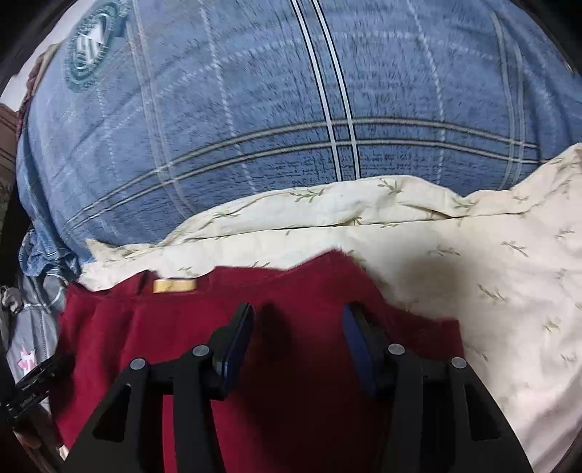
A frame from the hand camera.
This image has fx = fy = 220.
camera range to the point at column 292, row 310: 120 millimeters
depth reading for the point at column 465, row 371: 55 millimeters
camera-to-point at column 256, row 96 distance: 135 millimeters
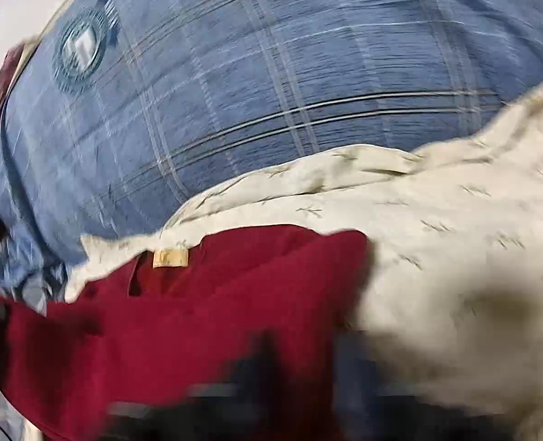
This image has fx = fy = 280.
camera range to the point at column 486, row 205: 158 millimeters
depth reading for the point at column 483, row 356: 96 millimeters
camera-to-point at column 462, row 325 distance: 114 millimeters
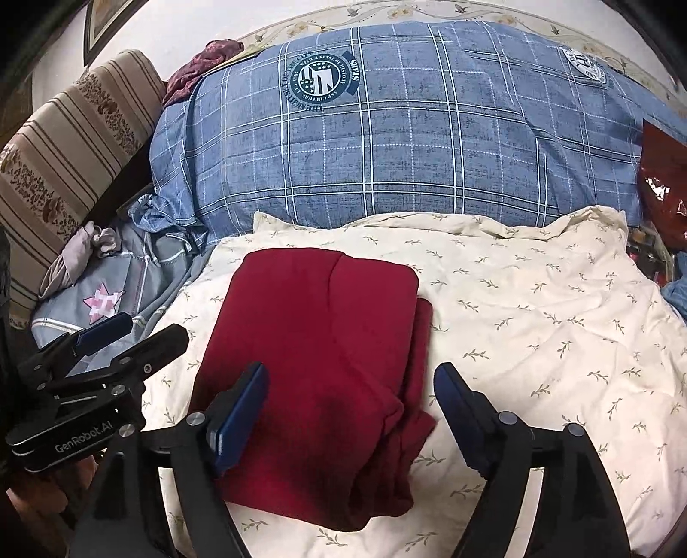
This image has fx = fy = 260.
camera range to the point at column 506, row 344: 218 millimeters
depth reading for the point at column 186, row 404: 233 millimeters
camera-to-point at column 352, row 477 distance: 124 millimeters
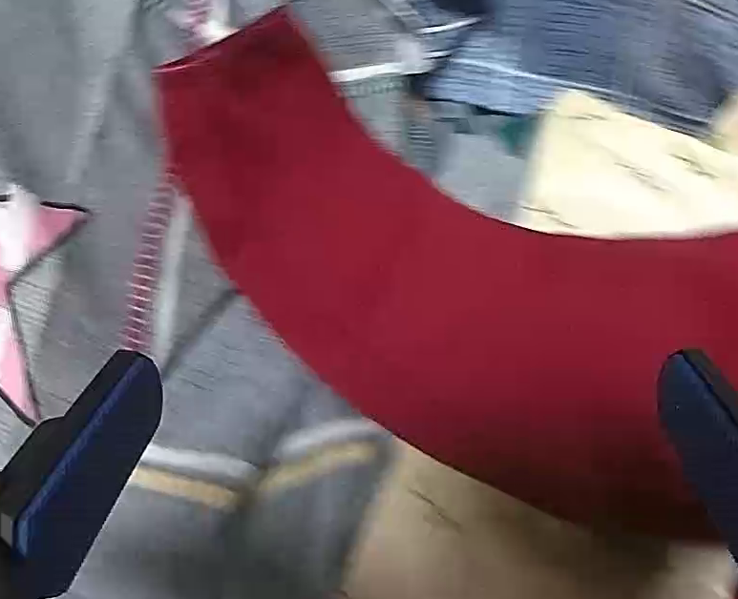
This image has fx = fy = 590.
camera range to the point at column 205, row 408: 188 millimeters
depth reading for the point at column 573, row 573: 161 millimeters
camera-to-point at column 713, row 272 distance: 191 millimeters
